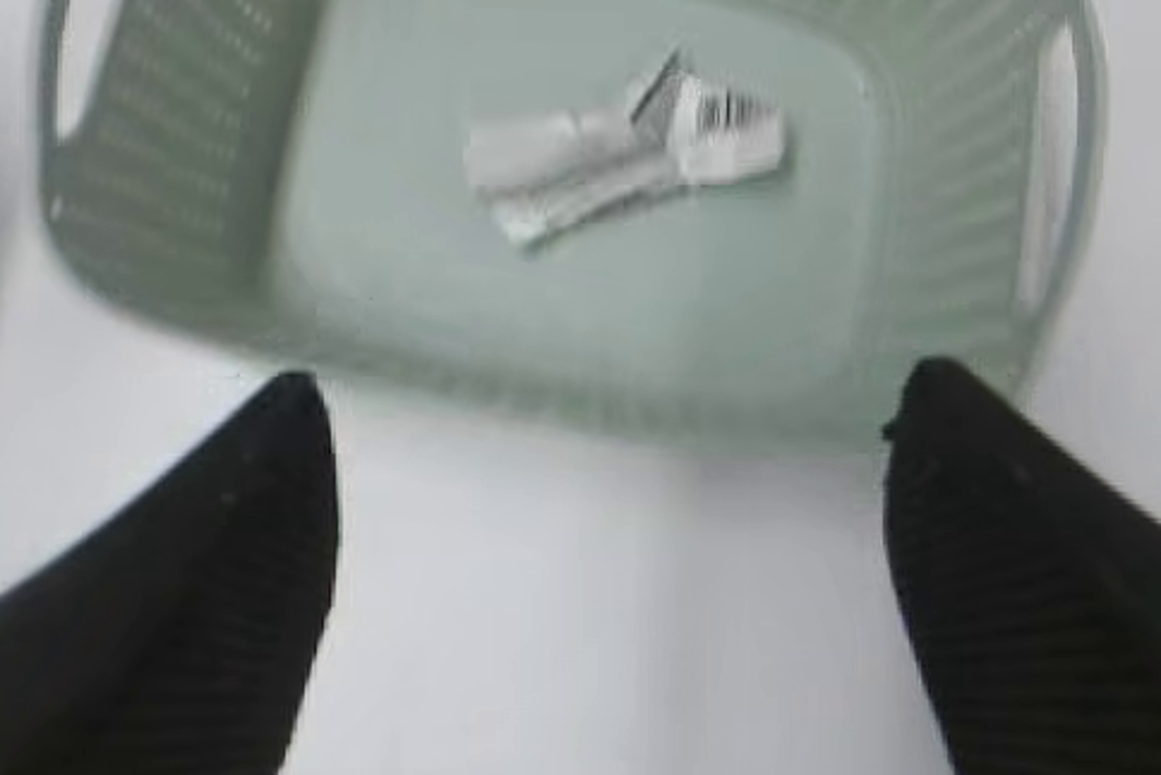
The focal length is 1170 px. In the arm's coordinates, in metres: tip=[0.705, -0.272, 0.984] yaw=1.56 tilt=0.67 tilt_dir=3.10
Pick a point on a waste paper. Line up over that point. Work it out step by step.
Waste paper: pixel (624, 149)
Going straight down, the gripper lands at: (585, 493)
Offset right in the picture ≈ 0.011 m
Offset up in the picture ≈ 0.089 m
Picture right, in the arm's axes = (cos(yaw), sin(yaw)) = (cos(1.56), sin(1.56)) = (0.011, 1.000)
Picture up, in the arm's axes = (-sin(yaw), cos(yaw)) = (-1.000, 0.011)
Move = offset right × picture right + offset up × picture up = 0.011 × (0.011, 1.000) + 0.089 × (-1.000, 0.011) = (-0.089, 0.012) m
Goal = tip + move = (0.705, -0.272) + (-0.089, 0.012) = (0.616, -0.260) m
Distance to move = √((-0.089)² + 0.012²) = 0.090 m
Lined up before the move (within 0.02 m)? 0.090 ≥ 0.02, so no
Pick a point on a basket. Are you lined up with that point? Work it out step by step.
Basket: pixel (169, 46)
Going straight down, the gripper lands at: (585, 493)
Offset right in the picture ≈ -0.094 m
Offset up in the picture ≈ 0.099 m
Picture right, in the arm's axes = (cos(yaw), sin(yaw)) = (cos(1.56), sin(1.56)) = (0.011, 1.000)
Picture up, in the arm's axes = (-sin(yaw), cos(yaw)) = (-1.000, 0.011)
Move = offset right × picture right + offset up × picture up = -0.094 × (0.011, 1.000) + 0.099 × (-1.000, 0.011) = (-0.100, -0.093) m
Goal = tip + move = (0.705, -0.272) + (-0.100, -0.093) = (0.605, -0.365) m
Distance to move = √((-0.100)² + (-0.093)²) = 0.137 m
Lined up (within 0.02 m)? 0.137 ≥ 0.02, so no
